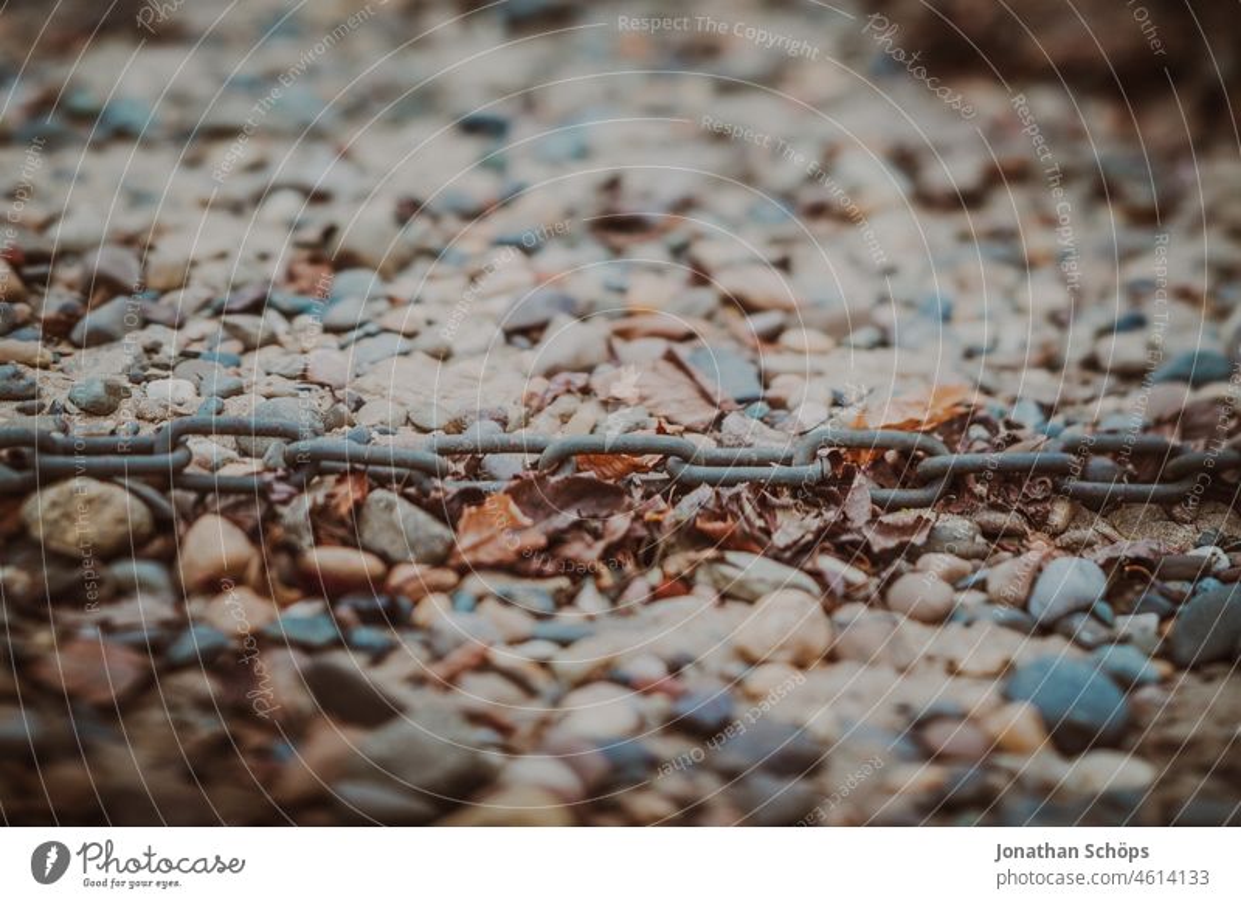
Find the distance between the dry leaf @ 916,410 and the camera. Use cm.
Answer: I'd say 44.4 cm.
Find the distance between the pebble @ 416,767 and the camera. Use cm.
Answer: I'd say 39.5 cm.
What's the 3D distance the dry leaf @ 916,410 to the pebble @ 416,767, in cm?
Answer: My estimate is 18.9 cm.
